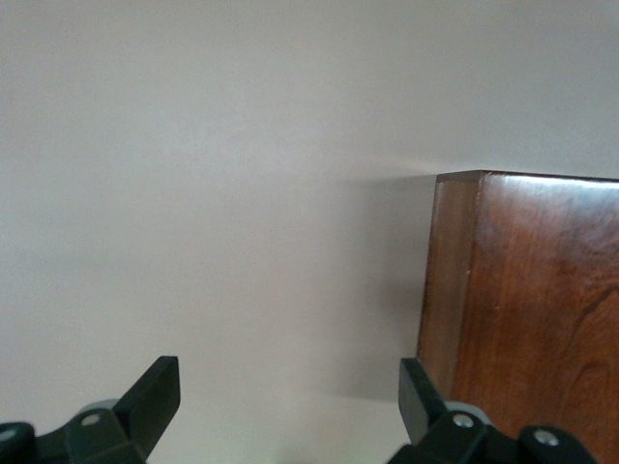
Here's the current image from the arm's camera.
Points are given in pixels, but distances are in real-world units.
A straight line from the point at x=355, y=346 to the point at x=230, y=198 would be 0.340 meters long.
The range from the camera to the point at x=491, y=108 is 0.590 meters.
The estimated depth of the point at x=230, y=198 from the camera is 0.650 meters.
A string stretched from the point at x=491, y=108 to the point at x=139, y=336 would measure 0.733 meters.
